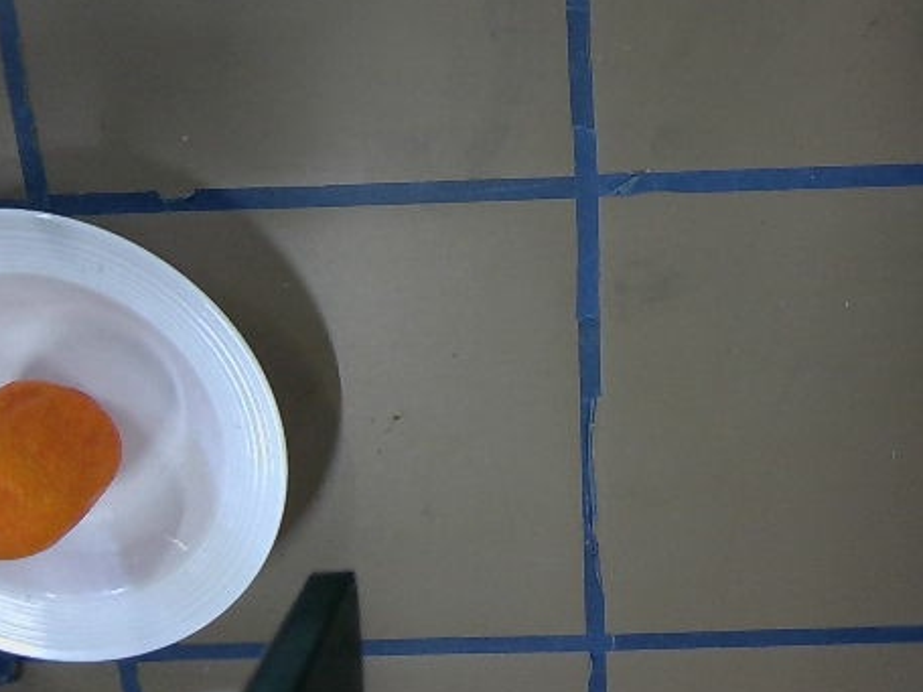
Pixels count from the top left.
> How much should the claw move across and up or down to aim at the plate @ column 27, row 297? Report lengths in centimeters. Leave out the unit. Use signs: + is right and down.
(-25.3, -1.3)
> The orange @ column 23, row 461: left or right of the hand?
left
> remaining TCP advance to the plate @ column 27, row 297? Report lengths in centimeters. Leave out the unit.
25.7
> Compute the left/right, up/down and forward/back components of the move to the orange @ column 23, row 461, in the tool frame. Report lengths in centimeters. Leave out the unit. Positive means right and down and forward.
(-23.7, 5.0, 22.0)
